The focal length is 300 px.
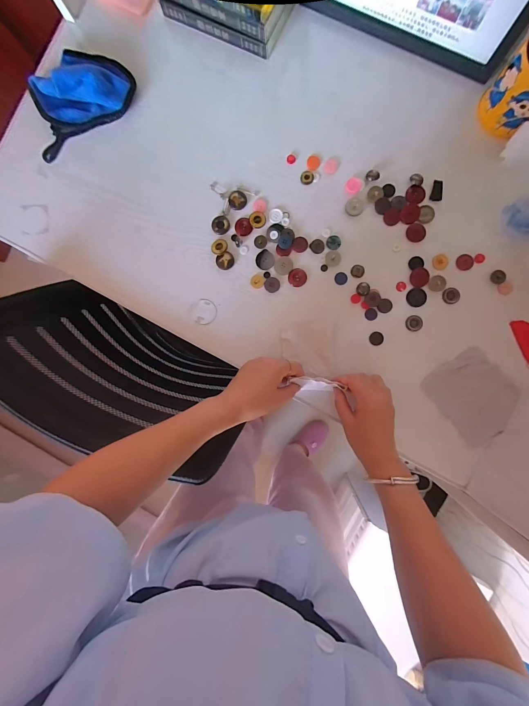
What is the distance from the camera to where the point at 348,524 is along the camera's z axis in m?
0.974

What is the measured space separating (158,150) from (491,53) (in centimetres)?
50.9

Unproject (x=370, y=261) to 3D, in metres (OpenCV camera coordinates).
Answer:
(0.163, -0.140, 0.463)

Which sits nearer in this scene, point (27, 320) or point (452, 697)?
point (452, 697)

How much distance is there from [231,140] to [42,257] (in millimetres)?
374

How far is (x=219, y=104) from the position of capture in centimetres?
48.9

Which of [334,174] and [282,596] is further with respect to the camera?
[334,174]

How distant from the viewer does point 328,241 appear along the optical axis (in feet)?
1.533

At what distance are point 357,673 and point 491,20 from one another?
72.0 cm

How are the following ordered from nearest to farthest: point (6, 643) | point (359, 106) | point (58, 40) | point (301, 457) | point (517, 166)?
point (6, 643) → point (517, 166) → point (359, 106) → point (58, 40) → point (301, 457)

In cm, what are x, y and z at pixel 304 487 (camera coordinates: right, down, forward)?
(11.0, 37.1, 82.8)

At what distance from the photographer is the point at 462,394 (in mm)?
448

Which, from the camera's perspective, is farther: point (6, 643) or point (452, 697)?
point (452, 697)

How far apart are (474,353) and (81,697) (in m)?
0.537

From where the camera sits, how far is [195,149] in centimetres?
49.2

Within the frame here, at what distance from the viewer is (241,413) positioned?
372 millimetres

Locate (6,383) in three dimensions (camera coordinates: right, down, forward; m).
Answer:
(-0.356, 0.042, 0.415)

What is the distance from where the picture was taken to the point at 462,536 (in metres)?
0.929

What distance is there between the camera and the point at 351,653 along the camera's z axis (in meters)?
0.201

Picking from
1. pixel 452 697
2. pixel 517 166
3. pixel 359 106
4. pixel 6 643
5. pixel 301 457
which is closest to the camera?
pixel 6 643

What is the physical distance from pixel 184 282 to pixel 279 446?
3.210ft

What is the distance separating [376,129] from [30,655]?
67.3 centimetres

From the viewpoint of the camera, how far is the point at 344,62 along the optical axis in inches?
18.65
